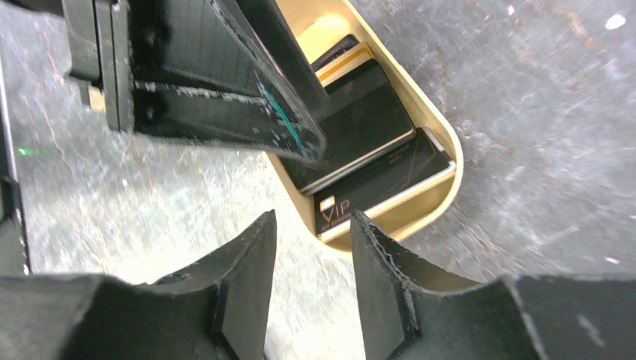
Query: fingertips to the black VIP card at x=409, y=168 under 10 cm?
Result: yes
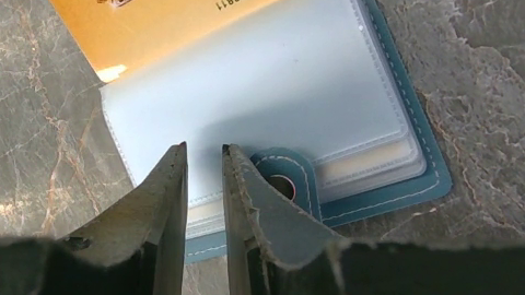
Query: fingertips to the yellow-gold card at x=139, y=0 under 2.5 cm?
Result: no
